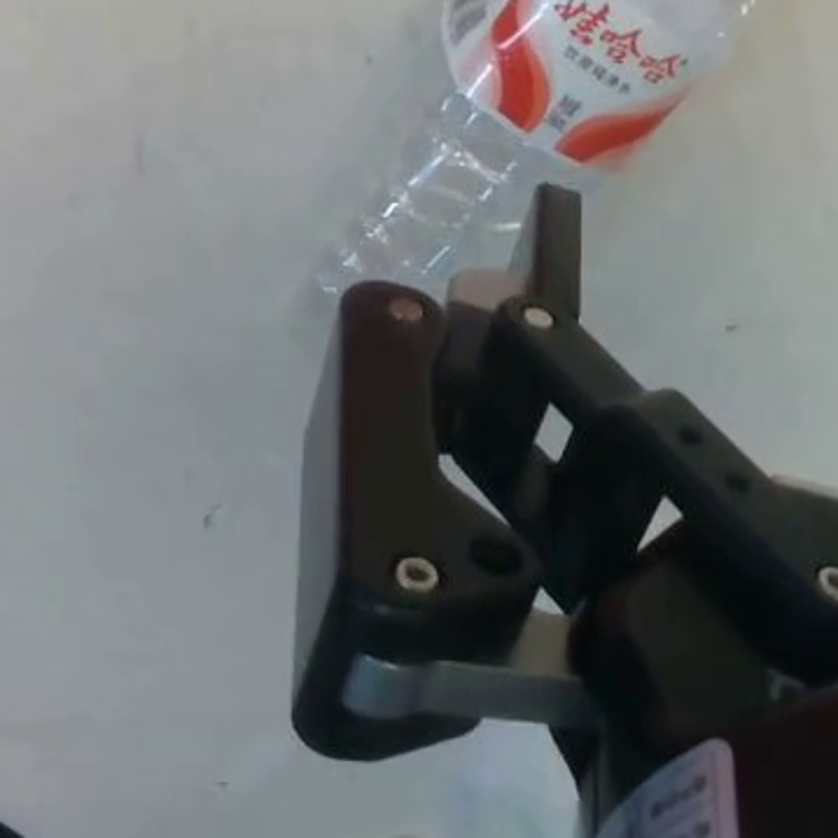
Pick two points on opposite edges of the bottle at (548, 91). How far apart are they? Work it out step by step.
Actual span ≈ 6.0 cm
Edge pixels: (442, 33), (640, 142)
Span in pixels = √((640 − 442)² + (142 − 33)²) = 226 px
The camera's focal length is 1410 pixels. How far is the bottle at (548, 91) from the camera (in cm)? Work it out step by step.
Distance from the camera = focal length × actual span ÷ span in pixels = 1410 × 6.0 ÷ 226 = 37.4 cm
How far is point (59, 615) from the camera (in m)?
0.615
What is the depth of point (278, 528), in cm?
58.2
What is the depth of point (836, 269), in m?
0.500
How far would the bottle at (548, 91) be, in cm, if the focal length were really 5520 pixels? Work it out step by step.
Distance from the camera = focal length × actual span ÷ span in pixels = 5520 × 6.0 ÷ 226 = 146.5 cm
